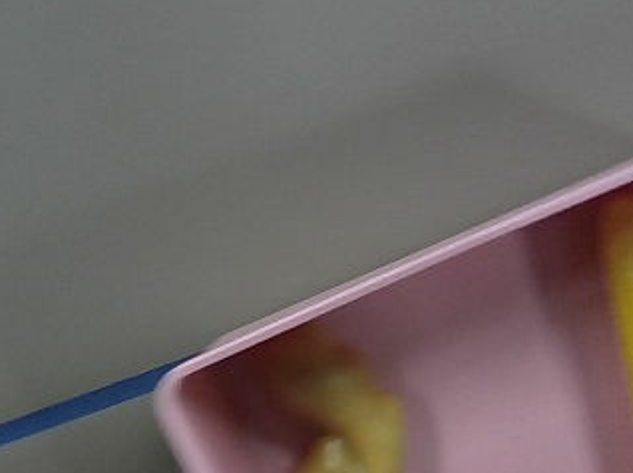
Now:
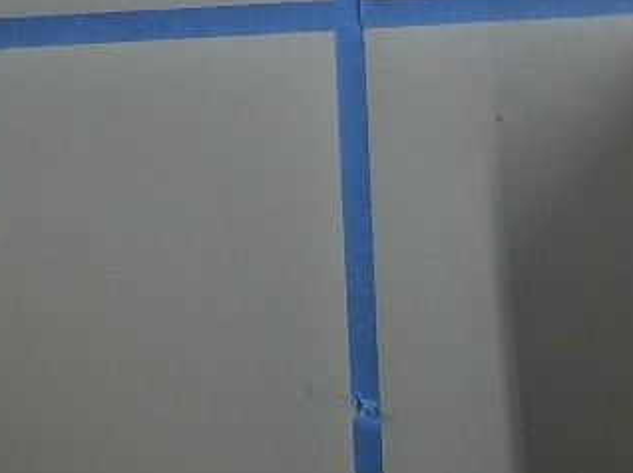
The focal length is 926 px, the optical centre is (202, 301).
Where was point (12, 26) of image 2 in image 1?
out of view
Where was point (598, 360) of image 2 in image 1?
out of view
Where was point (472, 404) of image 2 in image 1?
out of view
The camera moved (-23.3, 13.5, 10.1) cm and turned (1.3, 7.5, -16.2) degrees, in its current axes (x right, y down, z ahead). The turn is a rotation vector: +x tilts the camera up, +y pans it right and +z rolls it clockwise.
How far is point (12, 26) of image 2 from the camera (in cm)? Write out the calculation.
In image 1: out of view, so can't triangulate
Estimated depth ≈ 30.9 cm
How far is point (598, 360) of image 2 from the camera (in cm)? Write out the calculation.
In image 1: out of view, so can't triangulate
Estimated depth ≈ 32.5 cm
